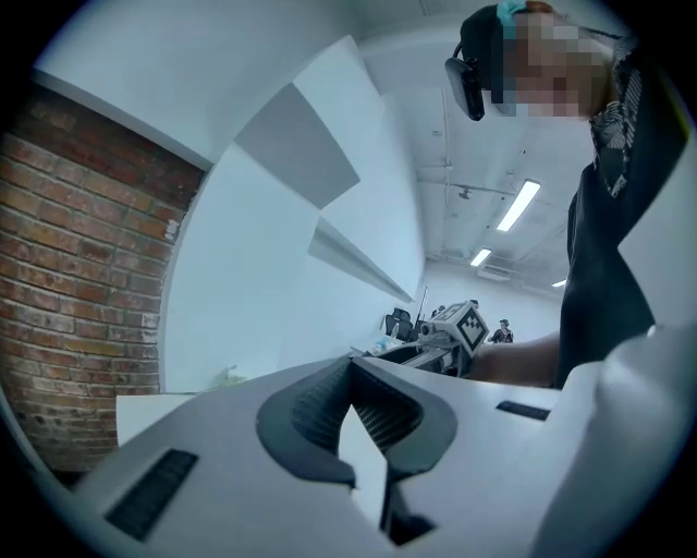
As the crow flies, the surface at (357, 342) to the surface at (436, 366) is 5.4ft.
The camera's distance to the surface at (344, 213) comes out to 2.6ft.
Measured from the camera, the surface at (418, 230) is 8.8ft away.
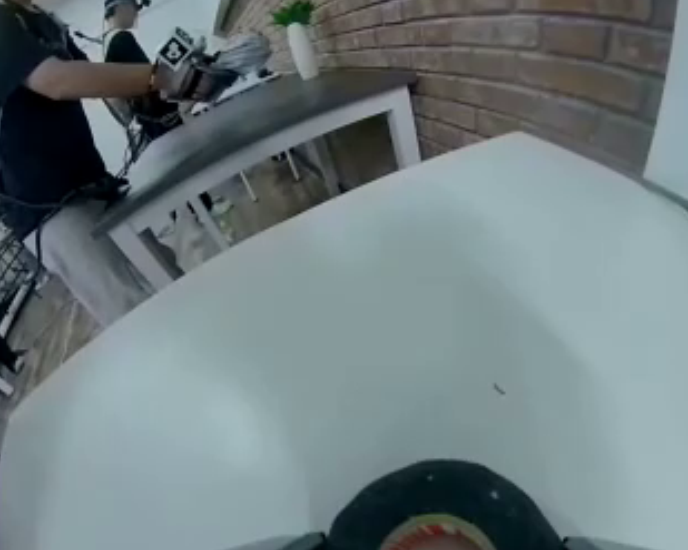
As the crow flies, the surface at (230, 210) to the white table at (406, 328) is 8.6ft.
The camera's distance to the surface at (230, 210) comes out to 8.5ft.
Measured from the camera, the surface at (593, 361) is 0.4ft away.
